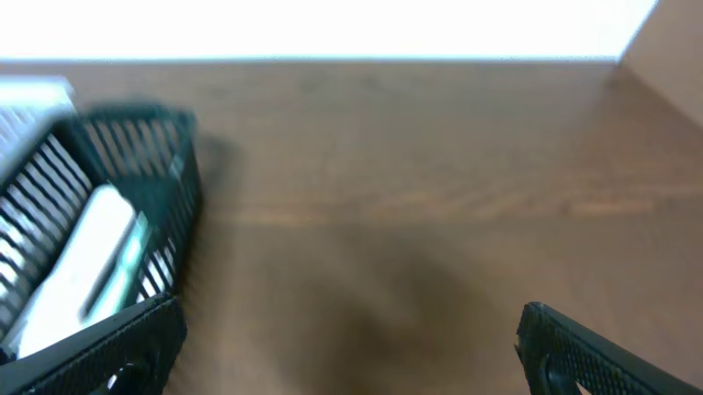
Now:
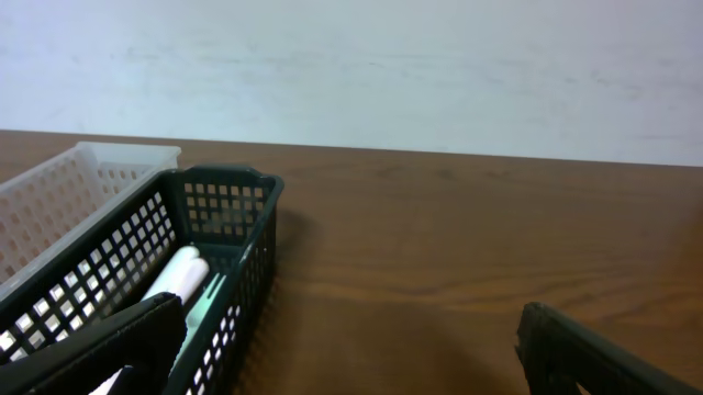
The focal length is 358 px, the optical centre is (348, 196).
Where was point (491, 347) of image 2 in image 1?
[403, 251]
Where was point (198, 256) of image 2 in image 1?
[118, 194]
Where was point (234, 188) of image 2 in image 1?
[142, 124]
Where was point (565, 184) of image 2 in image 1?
[482, 87]
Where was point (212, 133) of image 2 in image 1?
[108, 46]
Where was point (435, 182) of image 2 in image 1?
[359, 92]
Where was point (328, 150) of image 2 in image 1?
[247, 61]
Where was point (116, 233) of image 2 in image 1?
[14, 187]
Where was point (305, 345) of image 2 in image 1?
[239, 270]
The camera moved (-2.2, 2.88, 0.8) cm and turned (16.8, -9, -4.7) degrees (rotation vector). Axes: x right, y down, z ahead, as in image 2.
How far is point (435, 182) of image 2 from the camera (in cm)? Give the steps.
Match in image 1: (359, 92)
Lens distortion: small
Corrected for the turn = (359, 92) rotated by (-16.8, 9, 4.7) degrees = (419, 202)
Shift in y = 202 − 182 = 20 px
Pixels from centre = 202 − 196 = 6 px
Depth = (focal length × move down − pixels from centre × move ahead) ÷ shift = (358 × 2.88 − 6 × 0.8) ÷ 20 = (1031.04 − 4.8) ÷ 20 = 1026.24 ÷ 20 = 51.3 cm
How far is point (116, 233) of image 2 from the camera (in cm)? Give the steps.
Match in image 1: (14, 187)
Lens distortion: small
Corrected for the turn = (14, 187) rotated by (-16.8, 9, 4.7) degrees = (98, 266)
Shift in y = 266 − 233 = 33 px
Pixels from centre = 266 − 196 = 70 px
Depth = (focal length × move down − pixels from centre × move ahead) ÷ shift = (358 × 2.88 − 70 × 0.8) ÷ 33 = (1031.04 − 56) ÷ 33 = 975.04 ÷ 33 = 29.5 cm
